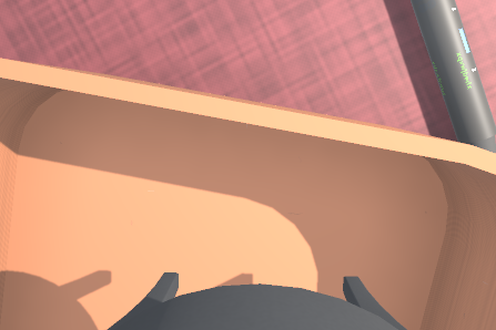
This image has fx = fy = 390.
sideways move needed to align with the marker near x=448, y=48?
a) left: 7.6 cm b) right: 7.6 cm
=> b) right: 7.6 cm
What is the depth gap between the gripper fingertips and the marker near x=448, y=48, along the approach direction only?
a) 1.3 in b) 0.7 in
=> a) 1.3 in
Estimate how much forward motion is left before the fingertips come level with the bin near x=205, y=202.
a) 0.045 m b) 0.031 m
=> a) 0.045 m
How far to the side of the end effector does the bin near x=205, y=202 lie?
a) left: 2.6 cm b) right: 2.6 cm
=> a) left: 2.6 cm
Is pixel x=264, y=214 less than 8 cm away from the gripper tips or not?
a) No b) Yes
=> b) Yes
